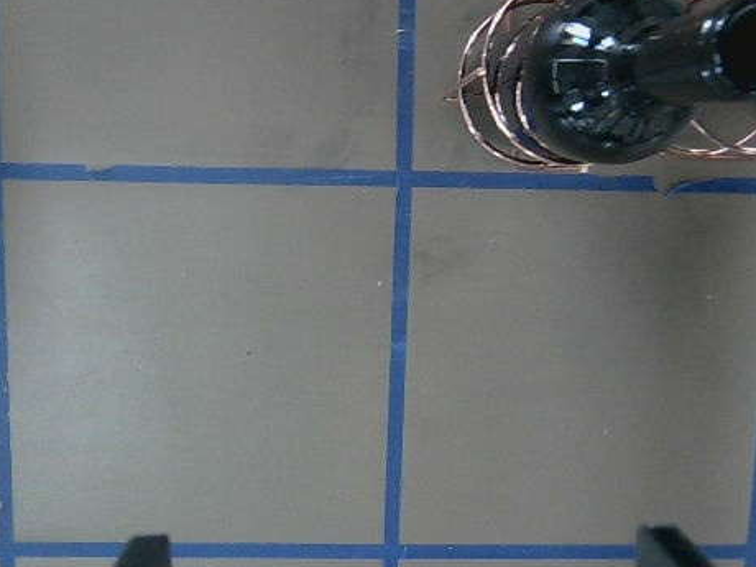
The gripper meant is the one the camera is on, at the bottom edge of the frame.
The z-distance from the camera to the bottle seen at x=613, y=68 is 0.276m.
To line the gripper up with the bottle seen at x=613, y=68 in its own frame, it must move 0.119m up.
